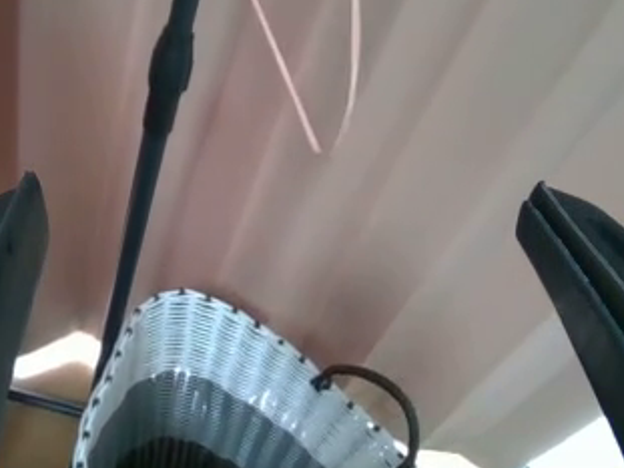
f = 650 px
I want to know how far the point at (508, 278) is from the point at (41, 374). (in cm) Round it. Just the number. 80
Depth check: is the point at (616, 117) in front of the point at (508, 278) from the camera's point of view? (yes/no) Yes.
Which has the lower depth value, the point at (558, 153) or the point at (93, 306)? point at (558, 153)
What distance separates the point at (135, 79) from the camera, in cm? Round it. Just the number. 76
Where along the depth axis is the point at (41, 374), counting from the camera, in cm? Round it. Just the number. 113
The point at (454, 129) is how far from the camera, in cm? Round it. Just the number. 82
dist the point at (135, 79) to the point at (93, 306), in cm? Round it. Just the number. 48
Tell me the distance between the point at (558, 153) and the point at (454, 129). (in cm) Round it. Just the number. 13
